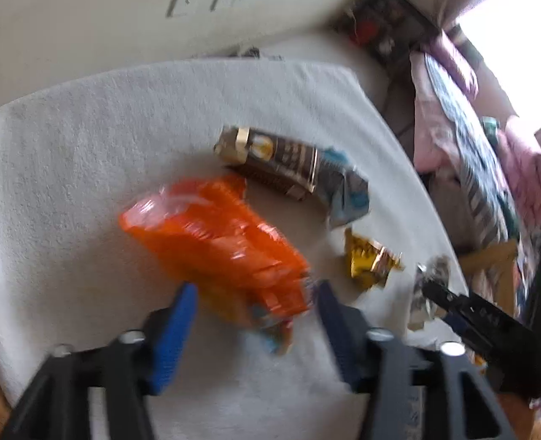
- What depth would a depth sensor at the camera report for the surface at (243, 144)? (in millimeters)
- 183 mm
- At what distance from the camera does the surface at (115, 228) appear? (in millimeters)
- 152 mm
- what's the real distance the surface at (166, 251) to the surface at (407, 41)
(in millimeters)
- 2708 mm
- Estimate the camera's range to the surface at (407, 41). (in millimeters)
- 1764 mm
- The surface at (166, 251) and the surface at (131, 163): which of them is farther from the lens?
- the surface at (131, 163)
